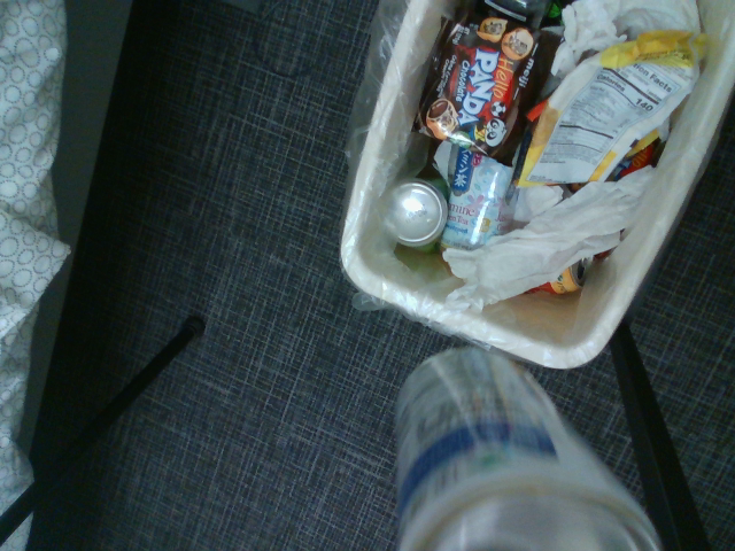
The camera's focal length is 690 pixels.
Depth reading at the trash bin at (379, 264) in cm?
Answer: 53.9 cm
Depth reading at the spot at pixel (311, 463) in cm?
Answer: 102.3 cm
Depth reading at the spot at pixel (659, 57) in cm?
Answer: 47.7 cm
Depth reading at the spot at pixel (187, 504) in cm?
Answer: 109.3 cm
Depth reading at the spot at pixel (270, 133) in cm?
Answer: 95.1 cm
